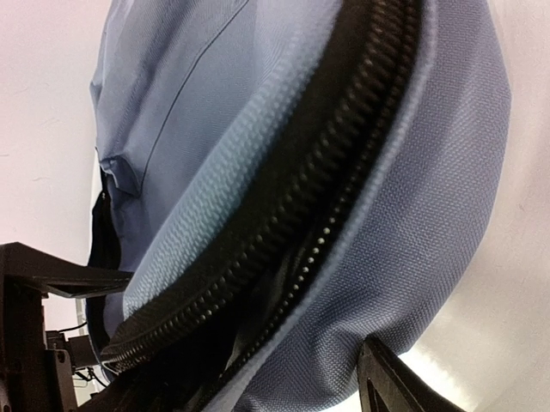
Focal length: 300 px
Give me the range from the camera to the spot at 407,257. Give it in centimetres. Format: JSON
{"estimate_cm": 8.3}

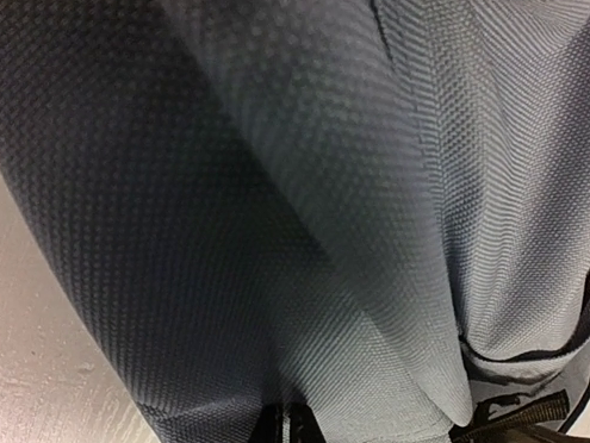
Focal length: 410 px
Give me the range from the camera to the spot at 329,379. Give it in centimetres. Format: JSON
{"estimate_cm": 9.5}

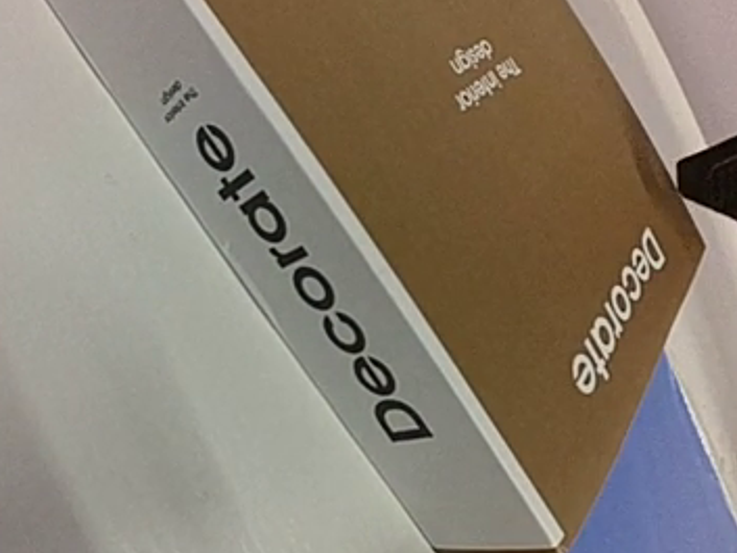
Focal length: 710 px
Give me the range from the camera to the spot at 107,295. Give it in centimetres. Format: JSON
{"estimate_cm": 14.7}

